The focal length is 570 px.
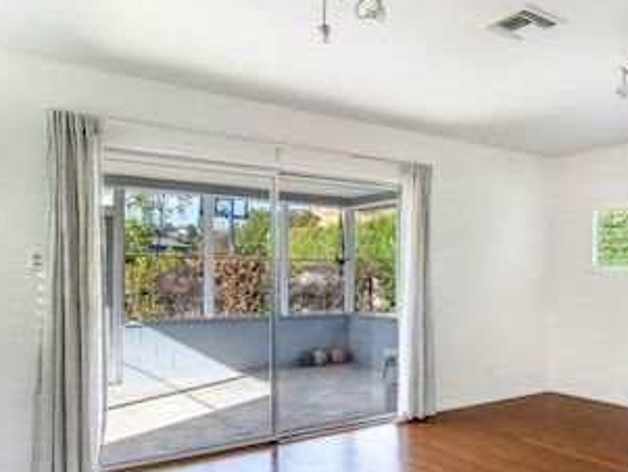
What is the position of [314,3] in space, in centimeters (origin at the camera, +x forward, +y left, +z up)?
(293, -4, 111)

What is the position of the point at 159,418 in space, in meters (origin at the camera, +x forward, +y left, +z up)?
(4.85, 1.20, -1.51)

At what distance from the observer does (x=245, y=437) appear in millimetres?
4614

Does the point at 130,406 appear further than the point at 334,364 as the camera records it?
No

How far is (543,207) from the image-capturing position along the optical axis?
6169 mm

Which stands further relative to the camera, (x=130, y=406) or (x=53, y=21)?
(x=130, y=406)

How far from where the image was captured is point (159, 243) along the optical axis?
15.1 feet

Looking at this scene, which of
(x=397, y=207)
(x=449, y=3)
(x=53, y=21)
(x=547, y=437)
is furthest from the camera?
(x=397, y=207)

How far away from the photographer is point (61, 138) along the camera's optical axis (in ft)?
12.9

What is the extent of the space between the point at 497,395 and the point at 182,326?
10.7 feet

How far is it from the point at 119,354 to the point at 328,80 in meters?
2.48

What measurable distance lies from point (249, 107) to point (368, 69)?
3.89 feet

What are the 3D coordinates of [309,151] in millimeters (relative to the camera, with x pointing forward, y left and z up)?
(4853, -15, 673)

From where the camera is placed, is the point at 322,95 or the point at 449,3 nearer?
the point at 449,3

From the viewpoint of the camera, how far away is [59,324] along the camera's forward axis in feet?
12.6

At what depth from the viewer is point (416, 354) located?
504 cm

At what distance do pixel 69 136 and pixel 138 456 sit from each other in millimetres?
2215

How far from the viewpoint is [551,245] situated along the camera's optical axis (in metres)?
6.12

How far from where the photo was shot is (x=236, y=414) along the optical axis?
4940 mm

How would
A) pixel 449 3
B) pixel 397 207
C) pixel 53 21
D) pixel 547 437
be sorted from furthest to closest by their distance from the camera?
pixel 397 207 > pixel 547 437 > pixel 53 21 > pixel 449 3

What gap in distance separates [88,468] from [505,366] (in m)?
3.99

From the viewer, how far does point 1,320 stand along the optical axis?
382 cm

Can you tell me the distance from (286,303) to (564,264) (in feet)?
10.3
